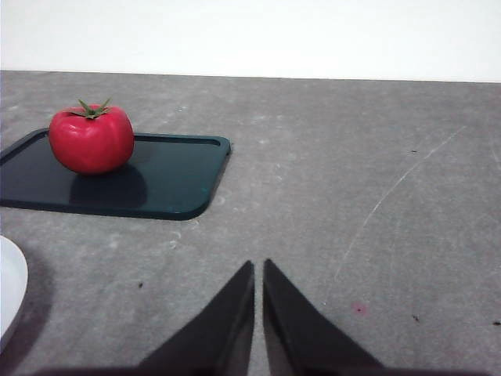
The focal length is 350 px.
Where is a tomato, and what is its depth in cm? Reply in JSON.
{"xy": [91, 138], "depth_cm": 34.9}
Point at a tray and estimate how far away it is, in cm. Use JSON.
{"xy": [168, 177], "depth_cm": 38.3}
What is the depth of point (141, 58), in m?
0.701
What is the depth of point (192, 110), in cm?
55.4
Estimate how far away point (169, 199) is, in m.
0.348
